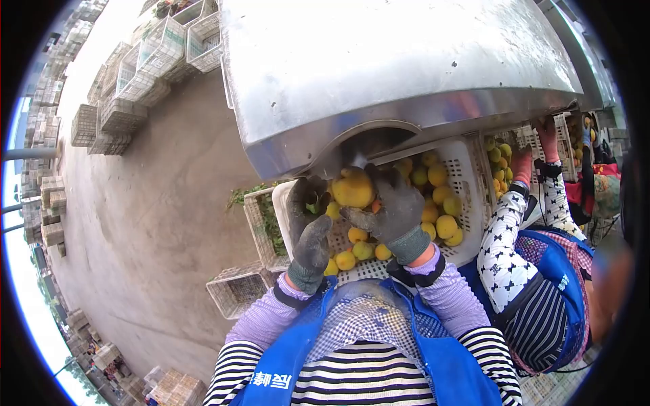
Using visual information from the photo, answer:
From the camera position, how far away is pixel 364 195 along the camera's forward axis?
11.45 inches

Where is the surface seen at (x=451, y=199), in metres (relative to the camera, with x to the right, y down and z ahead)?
(0.391, -0.006, 0.528)

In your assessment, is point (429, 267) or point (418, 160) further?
point (418, 160)

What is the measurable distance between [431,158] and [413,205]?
0.426 m

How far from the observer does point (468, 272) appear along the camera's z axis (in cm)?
43.9

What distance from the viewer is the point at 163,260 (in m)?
1.581

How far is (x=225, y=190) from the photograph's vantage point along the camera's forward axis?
1.535 metres

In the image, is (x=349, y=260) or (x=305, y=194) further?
(x=349, y=260)

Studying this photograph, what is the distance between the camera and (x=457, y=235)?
0.538 metres

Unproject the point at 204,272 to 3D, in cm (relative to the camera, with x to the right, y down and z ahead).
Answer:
(-115.5, 71.6, 175.7)

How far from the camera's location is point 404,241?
0.271 m

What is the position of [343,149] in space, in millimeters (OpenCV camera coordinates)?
(46, -102, 394)

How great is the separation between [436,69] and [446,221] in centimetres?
47.6

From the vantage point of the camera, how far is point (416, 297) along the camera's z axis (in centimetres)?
30.4

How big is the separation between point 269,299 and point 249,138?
0.264 m

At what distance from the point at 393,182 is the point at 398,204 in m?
0.033

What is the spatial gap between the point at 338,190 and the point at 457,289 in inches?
10.39

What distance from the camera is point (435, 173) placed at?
1.936 feet

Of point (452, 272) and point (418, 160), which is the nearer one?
point (452, 272)

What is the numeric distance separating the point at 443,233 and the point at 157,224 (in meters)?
2.276

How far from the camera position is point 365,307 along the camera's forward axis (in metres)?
0.243
